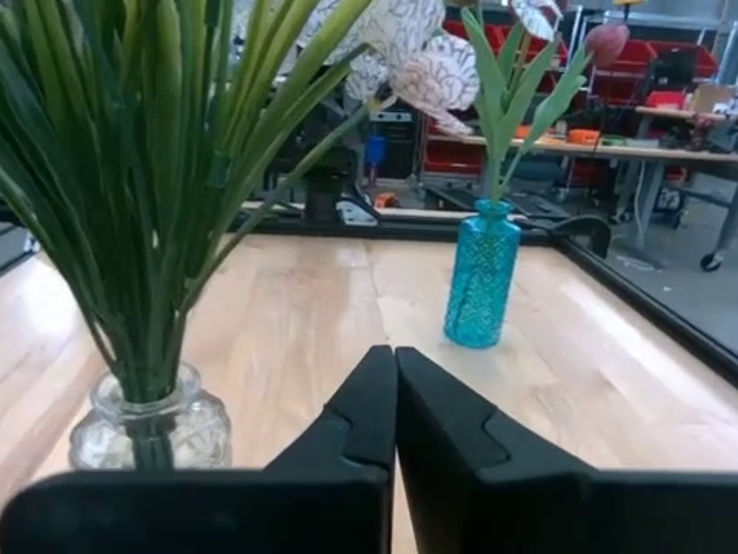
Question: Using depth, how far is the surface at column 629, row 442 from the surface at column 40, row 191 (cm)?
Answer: The 3D distance between the surface at column 629, row 442 and the surface at column 40, row 191 comes to 39.3 centimetres.

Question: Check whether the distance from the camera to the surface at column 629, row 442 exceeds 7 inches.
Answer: Yes

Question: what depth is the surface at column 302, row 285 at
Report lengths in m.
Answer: The distance from the camera to the surface at column 302, row 285 is 0.577 metres.

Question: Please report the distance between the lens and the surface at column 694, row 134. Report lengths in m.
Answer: The z-distance from the camera to the surface at column 694, row 134 is 3.402 metres.

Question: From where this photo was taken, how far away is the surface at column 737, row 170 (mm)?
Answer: The camera is separated from the surface at column 737, row 170 by 3231 millimetres.

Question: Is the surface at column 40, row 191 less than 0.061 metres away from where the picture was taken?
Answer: No

